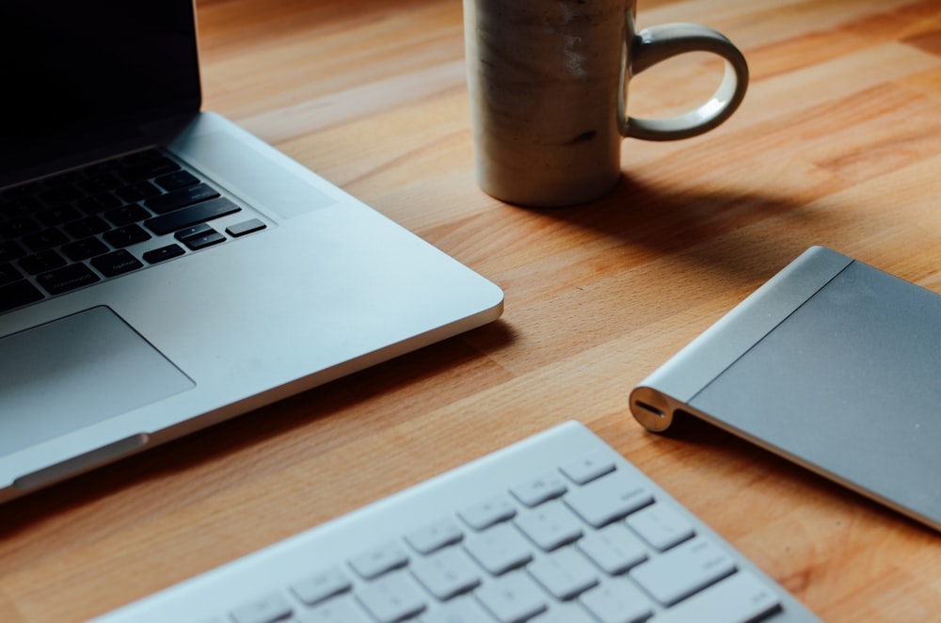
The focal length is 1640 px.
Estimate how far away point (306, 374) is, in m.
0.531
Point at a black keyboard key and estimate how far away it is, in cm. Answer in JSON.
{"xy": [191, 215], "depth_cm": 60.5}
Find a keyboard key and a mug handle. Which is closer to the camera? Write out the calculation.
Keyboard key: pixel (683, 570), depth ≈ 45.6 cm
Mug handle: pixel (668, 48), depth ≈ 62.9 cm
Compare the depths: 45.6 < 62.9
Answer: keyboard key
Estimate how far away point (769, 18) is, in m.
0.824
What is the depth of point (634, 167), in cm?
67.7
